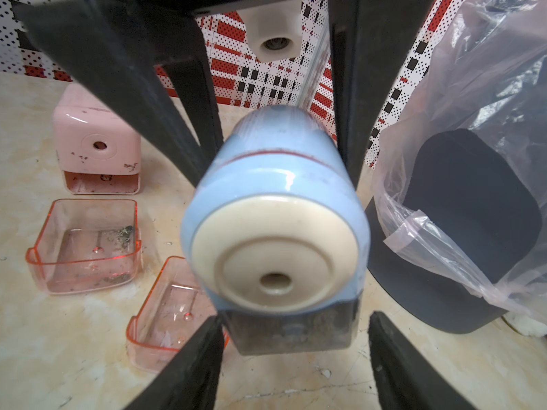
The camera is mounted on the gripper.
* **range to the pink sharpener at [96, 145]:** 20.3 centimetres
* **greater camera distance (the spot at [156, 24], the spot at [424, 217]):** The spot at [424, 217]
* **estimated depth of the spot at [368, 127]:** 7.6 centimetres
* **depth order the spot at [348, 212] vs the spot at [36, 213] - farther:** The spot at [36, 213]
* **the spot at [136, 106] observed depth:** 7.4 centimetres
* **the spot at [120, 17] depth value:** 6.6 centimetres
